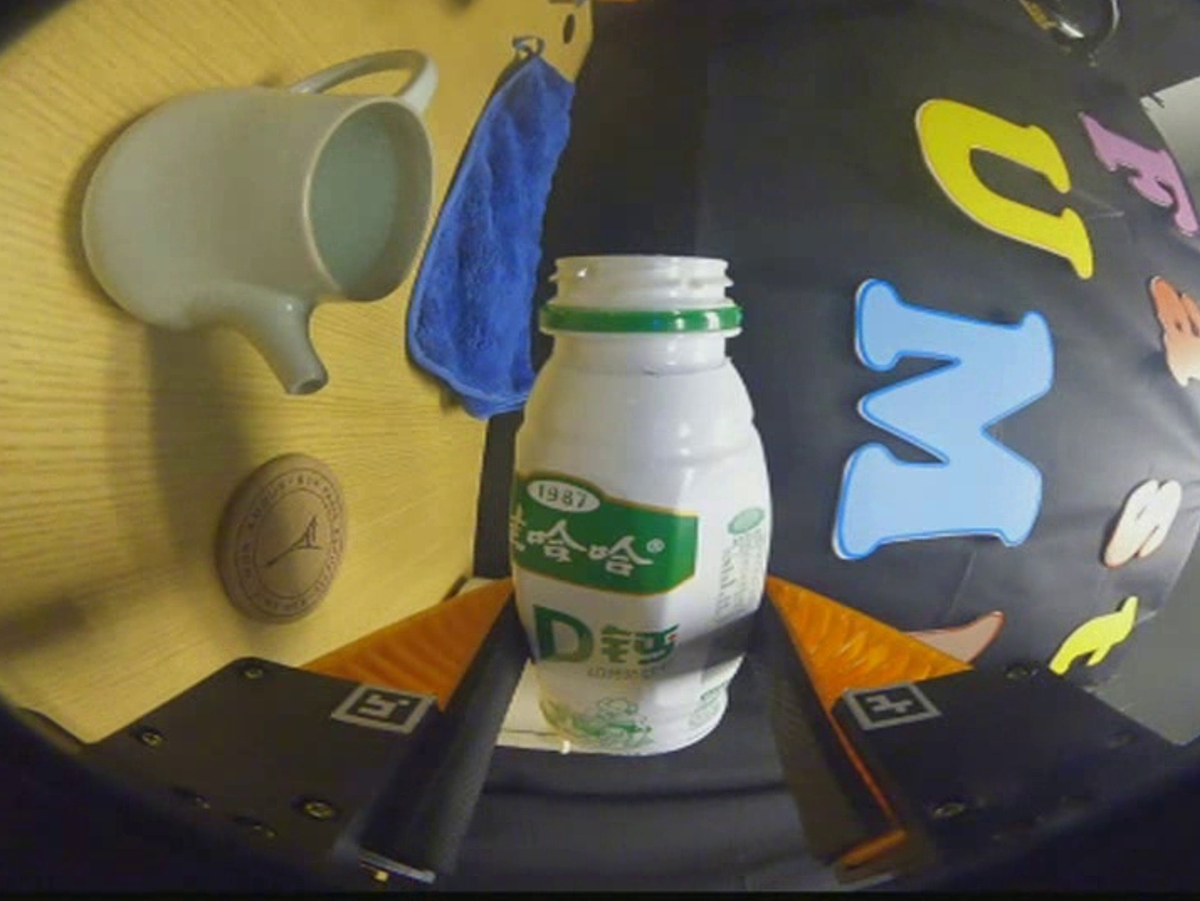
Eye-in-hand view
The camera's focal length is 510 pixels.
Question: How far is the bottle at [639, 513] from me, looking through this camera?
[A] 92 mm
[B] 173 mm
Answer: A

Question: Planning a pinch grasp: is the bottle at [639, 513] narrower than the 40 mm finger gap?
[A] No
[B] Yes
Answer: A

